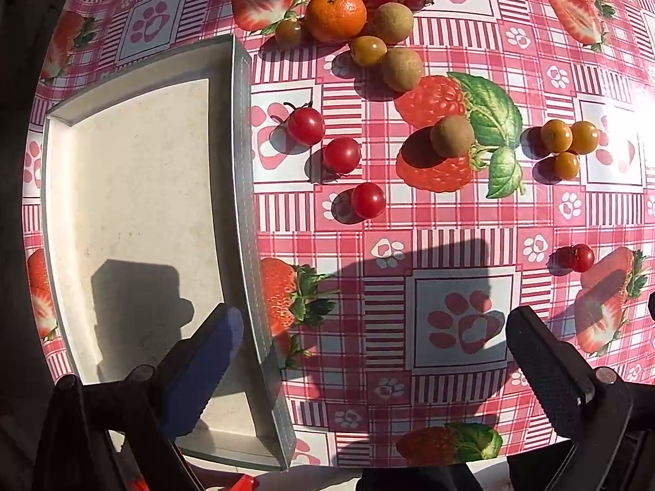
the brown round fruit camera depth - 17 cm
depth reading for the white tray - 19 cm
